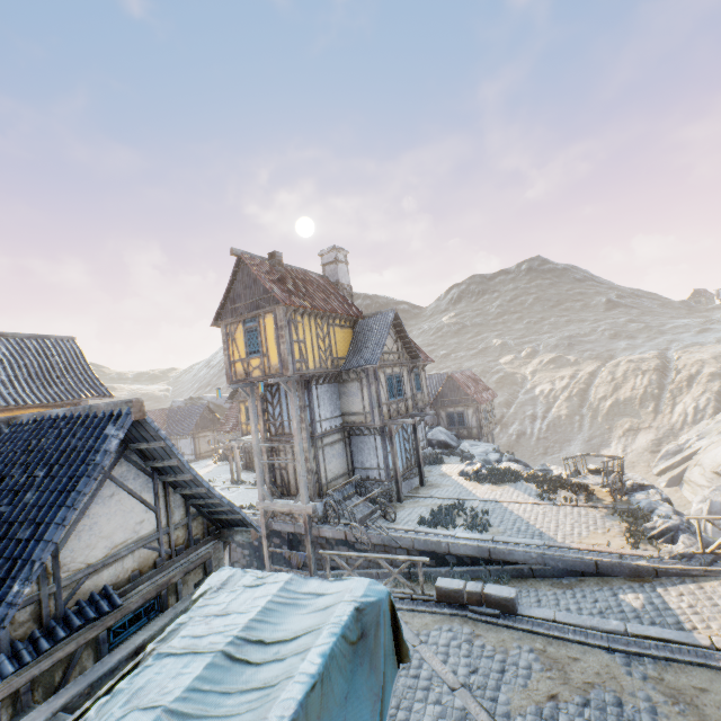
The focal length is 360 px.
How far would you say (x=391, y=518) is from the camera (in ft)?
51.4

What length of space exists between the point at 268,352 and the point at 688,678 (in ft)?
50.0

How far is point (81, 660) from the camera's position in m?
4.84

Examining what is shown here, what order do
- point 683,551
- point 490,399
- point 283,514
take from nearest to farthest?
point 683,551 < point 283,514 < point 490,399

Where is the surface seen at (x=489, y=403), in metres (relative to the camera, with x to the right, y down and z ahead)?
(12.56, 4.22, 35.09)

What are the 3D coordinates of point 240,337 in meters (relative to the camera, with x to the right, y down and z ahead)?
(-5.65, -1.09, 16.98)

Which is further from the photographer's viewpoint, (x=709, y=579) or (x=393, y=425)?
(x=393, y=425)

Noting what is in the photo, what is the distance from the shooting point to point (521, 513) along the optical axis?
15.1 m

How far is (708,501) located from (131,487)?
41.2 m

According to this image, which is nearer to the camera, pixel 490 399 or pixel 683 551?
pixel 683 551

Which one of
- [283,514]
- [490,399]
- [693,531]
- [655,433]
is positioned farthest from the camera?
[655,433]

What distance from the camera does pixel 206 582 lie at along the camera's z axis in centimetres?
632

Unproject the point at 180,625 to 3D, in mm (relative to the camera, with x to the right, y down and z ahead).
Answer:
(-2615, 3861, 5246)

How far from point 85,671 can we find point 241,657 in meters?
2.02

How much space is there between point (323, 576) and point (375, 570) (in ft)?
9.06

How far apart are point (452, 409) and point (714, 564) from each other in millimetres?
22790

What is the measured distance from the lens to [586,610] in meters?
9.77

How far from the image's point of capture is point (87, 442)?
5.24 meters

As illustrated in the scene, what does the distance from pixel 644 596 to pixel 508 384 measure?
61.8 metres

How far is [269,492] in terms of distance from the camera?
18.2 metres

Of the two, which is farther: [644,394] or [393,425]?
[644,394]

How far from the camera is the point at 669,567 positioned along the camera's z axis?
396 inches

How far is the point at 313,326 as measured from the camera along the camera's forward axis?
1736cm
